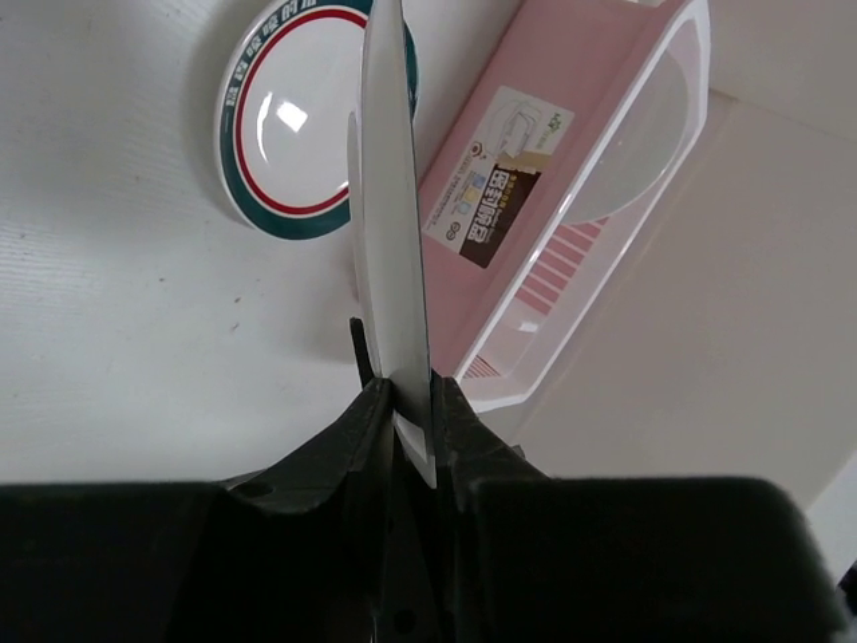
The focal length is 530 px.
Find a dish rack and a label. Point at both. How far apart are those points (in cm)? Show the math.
Dish rack: at (555, 66), depth ≈ 44.5 cm
Label: at (516, 139), depth ≈ 45.6 cm
Difference across the image ≈ 6.8 cm
Depth difference = 45.6 − 44.5 = 1.1 cm
Distance = √(difference across the image² + depth difference²) = √(6.8² + 1.1²) = 6.9 cm
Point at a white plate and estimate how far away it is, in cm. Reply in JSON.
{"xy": [287, 99], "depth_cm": 34.4}
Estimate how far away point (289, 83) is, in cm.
33.8
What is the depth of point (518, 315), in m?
0.727
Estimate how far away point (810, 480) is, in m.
0.744
